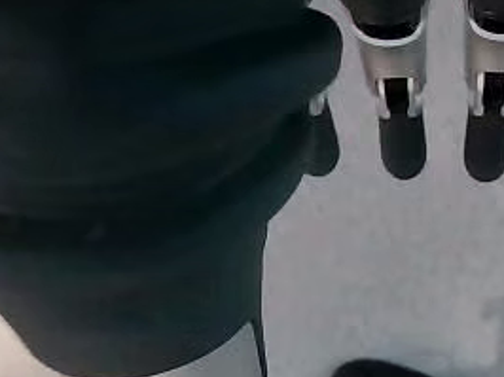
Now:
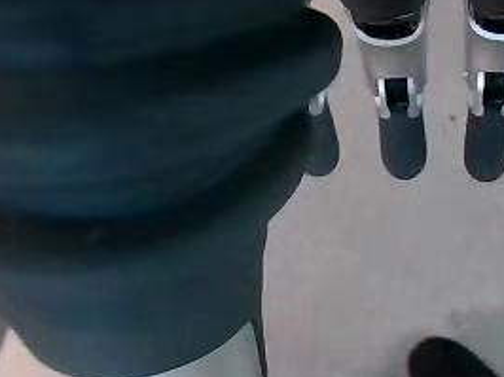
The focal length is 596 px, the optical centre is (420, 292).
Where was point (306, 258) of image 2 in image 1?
hidden
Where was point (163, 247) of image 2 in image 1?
on the gripper
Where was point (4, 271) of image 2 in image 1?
on the gripper
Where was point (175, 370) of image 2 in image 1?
on the gripper
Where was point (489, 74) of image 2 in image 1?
on the gripper
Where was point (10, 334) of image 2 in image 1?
out of view
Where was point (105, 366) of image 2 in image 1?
on the gripper
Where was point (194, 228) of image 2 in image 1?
on the gripper
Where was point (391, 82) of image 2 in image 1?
on the gripper
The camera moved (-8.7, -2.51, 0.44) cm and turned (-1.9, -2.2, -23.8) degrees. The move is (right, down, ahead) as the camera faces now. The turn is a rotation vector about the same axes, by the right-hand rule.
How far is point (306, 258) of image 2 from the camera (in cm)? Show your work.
Match in image 1: hidden, so can't triangulate
Estimated depth ≈ 62.5 cm
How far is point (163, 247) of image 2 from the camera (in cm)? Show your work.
Match in image 1: it moves with the camera, so can't triangulate
Estimated depth ≈ 8.6 cm
